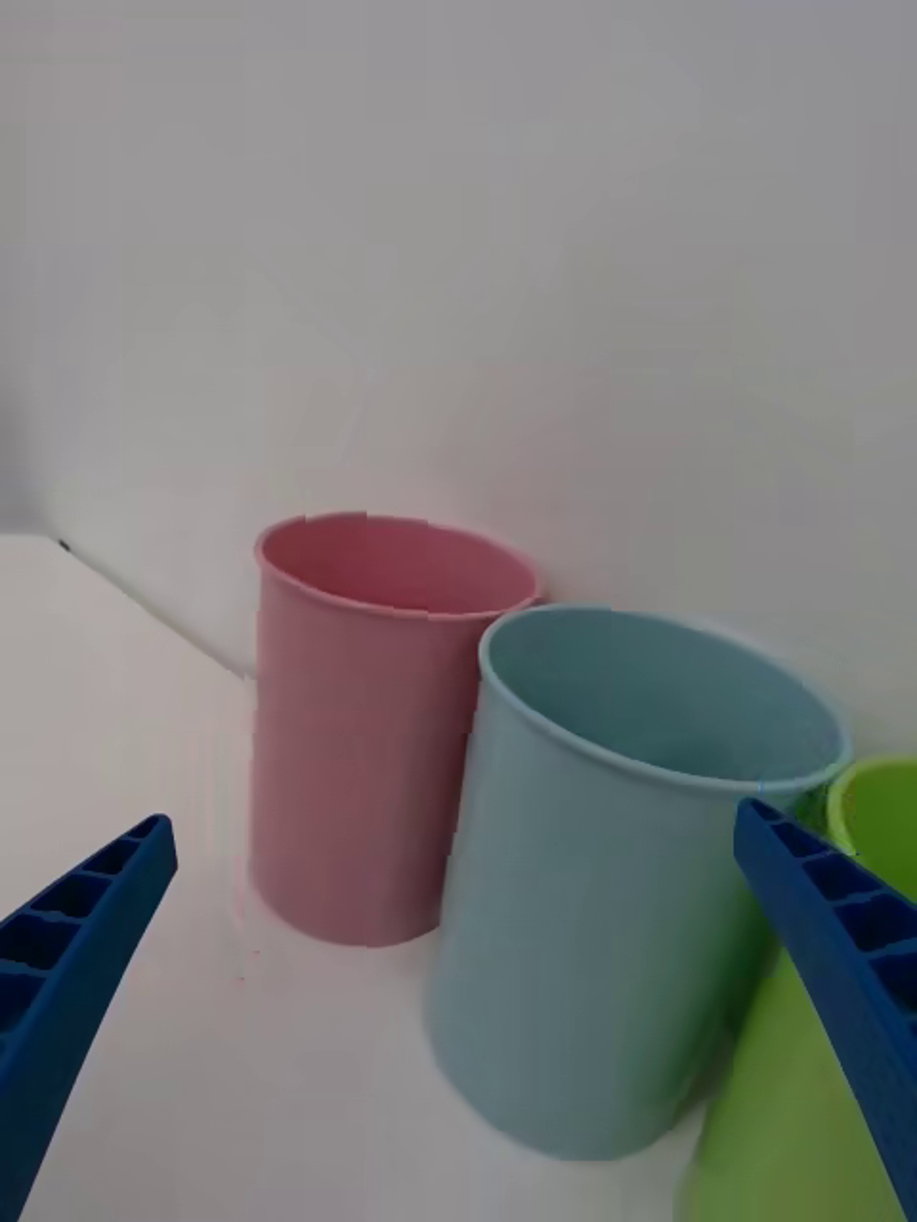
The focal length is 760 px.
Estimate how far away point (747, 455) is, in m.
0.369
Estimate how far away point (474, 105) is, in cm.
42.3
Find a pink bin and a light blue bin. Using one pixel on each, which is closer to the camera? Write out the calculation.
Pink bin: at (373, 726), depth ~ 38.8 cm
Light blue bin: at (621, 879), depth ~ 28.9 cm
Compare the depths: 28.9 < 38.8
Answer: light blue bin
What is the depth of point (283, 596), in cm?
37.8
